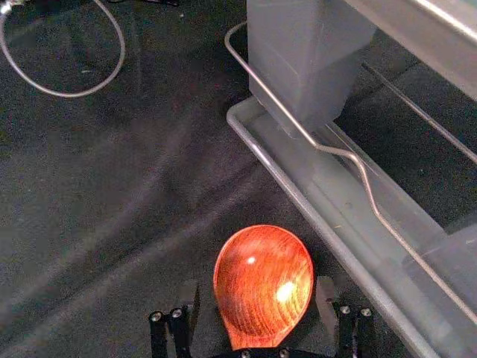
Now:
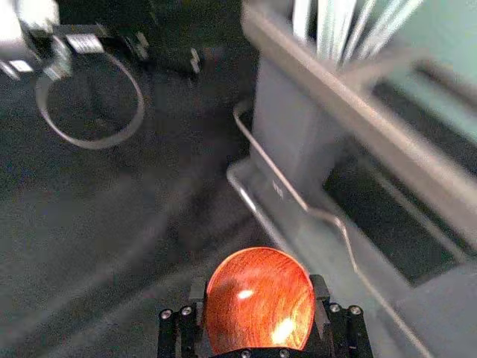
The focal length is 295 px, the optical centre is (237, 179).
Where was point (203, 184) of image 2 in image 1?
[201, 130]
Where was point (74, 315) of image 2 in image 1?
[73, 278]
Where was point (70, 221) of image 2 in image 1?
[60, 181]
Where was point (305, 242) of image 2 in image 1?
[318, 187]
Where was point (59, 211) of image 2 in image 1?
[49, 172]
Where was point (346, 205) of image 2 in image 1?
[366, 141]
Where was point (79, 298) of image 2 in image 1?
[77, 261]
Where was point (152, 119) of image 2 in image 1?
[139, 62]
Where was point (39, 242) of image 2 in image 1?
[31, 205]
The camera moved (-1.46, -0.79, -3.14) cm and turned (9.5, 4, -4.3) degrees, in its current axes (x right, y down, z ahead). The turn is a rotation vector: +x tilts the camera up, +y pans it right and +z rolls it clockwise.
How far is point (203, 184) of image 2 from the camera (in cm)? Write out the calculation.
Match in image 1: (201, 130)
Lens distortion: small
With the camera's turn undone = (201, 130) rotated by (-9.5, -4, 4.3) degrees = (182, 176)
Shift in x = 182 - 203 = -21 px
Pixels from centre = 182 - 237 = -55 px
Depth = (focal length * move right - pixels from centre * move ahead) / shift = (295 * (-1.46) - (-55) * (-3.14)) / (-21) = (-430.7 - 172.7) / (-21) = -603.4 / (-21) = 28.7 cm
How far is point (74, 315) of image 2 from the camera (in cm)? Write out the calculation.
Match in image 1: (73, 278)
Lens distortion: small
With the camera's turn undone = (73, 278) rotated by (-9.5, -4, 4.3) degrees = (22, 327)
Shift in x = 22 - 74 = -52 px
Pixels from centre = 22 - 237 = -215 px
Depth = (focal length * move right - pixels from centre * move ahead) / shift = (295 * (-1.46) - (-215) * (-3.14)) / (-52) = (-430.7 - 675.1) / (-52) = -1105.8 / (-52) = 21.3 cm
